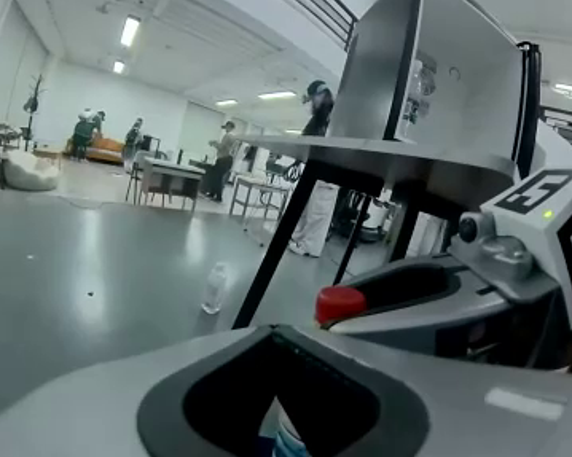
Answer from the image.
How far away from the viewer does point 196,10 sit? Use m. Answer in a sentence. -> The camera sees point 196,10 at a depth of 2.322 m.
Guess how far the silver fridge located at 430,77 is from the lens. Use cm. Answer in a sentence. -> In camera coordinates, the silver fridge located at 430,77 has a depth of 59.4 cm.
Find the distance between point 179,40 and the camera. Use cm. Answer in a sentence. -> Point 179,40 has a depth from the camera of 320.1 cm.
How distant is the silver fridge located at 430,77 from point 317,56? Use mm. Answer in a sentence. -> Taking depth into account, point 317,56 and the silver fridge located at 430,77 are 3012 mm apart.
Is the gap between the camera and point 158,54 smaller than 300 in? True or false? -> True
